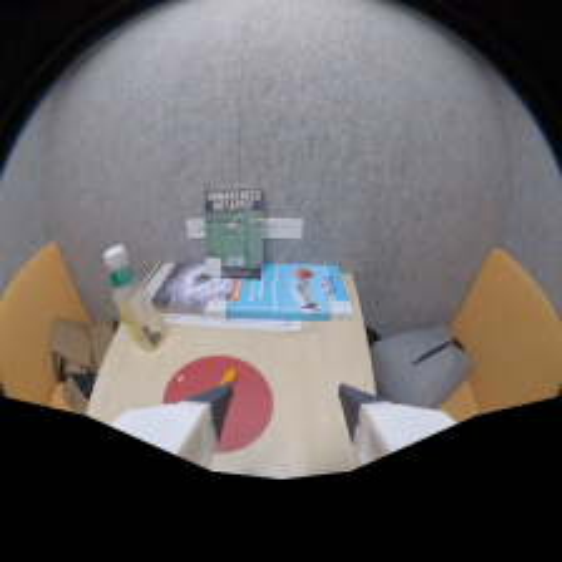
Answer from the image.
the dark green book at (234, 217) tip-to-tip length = 7.9 inches.
